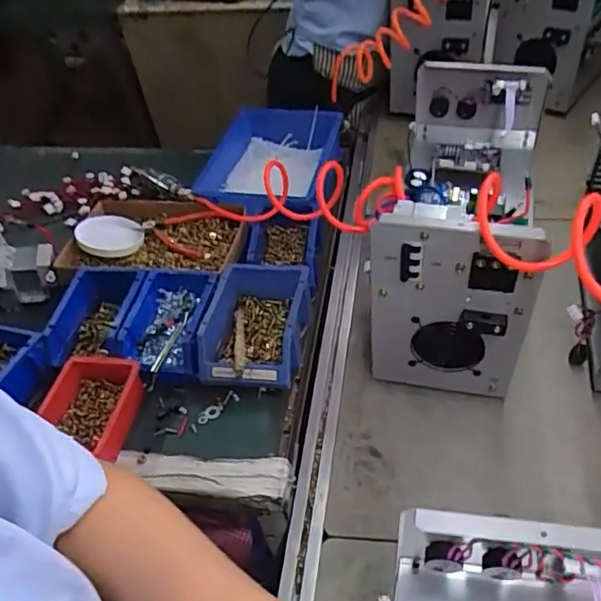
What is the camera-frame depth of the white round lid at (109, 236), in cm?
89.0
